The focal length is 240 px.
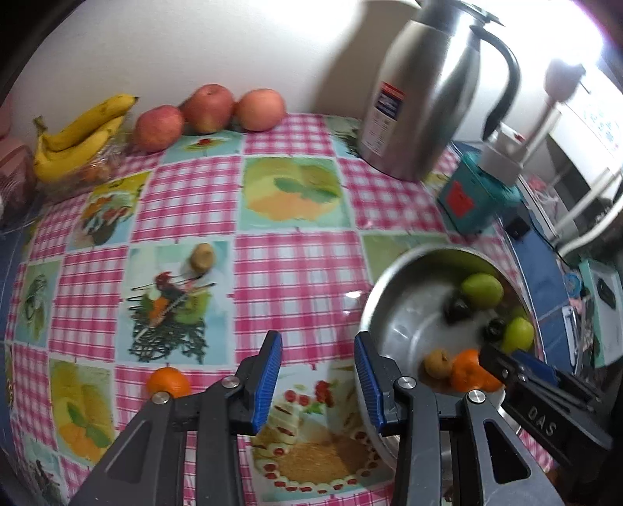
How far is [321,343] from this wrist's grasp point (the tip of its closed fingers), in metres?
0.071

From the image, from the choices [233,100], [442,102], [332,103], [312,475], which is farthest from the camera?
[332,103]

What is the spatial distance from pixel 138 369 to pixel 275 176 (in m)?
0.255

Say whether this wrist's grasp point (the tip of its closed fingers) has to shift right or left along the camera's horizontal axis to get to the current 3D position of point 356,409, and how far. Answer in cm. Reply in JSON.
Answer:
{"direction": "right", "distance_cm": 3.5}

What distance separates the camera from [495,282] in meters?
0.206

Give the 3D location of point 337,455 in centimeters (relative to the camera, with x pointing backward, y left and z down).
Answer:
(-15.6, -1.8, 15.0)

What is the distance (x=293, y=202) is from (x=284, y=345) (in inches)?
5.91

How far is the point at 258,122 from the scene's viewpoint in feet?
0.945

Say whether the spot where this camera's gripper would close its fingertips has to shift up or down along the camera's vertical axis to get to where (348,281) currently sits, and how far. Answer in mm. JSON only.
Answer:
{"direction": "up", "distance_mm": 27}

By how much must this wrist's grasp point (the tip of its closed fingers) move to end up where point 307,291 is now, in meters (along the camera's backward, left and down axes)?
(-0.084, 0.007, -0.019)

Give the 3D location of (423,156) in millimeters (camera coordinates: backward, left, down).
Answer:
(-270, -144, -158)

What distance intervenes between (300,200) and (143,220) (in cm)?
18.6

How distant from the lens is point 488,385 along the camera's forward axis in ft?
0.561

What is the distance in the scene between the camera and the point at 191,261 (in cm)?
19.0

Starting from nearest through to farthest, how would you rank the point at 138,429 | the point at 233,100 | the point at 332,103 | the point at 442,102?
the point at 138,429 < the point at 442,102 < the point at 233,100 < the point at 332,103

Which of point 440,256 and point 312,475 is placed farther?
point 440,256

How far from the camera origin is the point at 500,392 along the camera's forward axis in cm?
19.0

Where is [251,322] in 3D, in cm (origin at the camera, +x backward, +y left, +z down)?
(-19.5, 5.4, 4.1)

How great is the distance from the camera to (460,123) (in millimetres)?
223

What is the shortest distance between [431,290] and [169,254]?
27.2 cm

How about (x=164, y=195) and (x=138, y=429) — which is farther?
(x=164, y=195)

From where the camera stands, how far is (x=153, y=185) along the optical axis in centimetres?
24.0

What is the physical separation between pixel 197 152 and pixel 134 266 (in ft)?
0.596

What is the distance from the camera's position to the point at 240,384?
0.077m

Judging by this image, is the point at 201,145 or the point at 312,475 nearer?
the point at 312,475

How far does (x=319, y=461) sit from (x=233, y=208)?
25.8 cm

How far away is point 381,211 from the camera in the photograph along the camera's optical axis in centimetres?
26.8
